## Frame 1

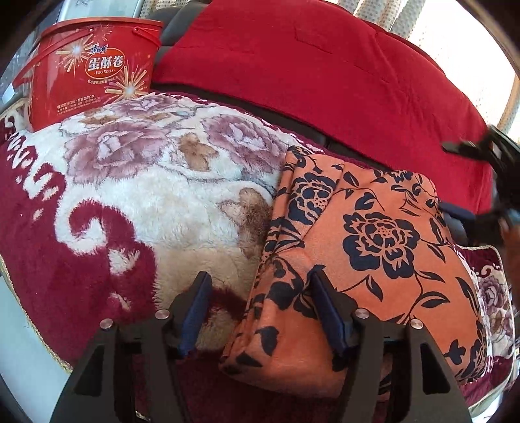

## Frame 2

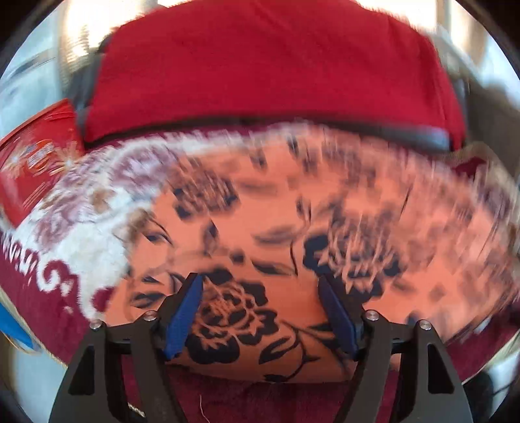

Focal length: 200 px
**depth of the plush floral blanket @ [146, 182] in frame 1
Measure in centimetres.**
13.4

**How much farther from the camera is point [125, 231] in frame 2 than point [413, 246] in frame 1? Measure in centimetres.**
5.2

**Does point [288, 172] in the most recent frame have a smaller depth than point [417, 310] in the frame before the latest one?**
No.

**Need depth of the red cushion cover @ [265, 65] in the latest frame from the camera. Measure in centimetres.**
33.5

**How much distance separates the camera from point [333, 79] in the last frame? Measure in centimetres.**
33.2

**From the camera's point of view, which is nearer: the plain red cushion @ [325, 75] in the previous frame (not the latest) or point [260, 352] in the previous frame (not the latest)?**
point [260, 352] in the previous frame (not the latest)

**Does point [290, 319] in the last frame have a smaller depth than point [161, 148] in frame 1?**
Yes.

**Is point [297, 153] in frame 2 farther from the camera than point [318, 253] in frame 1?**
Yes.

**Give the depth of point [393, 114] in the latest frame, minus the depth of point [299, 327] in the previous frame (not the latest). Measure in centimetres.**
25.1

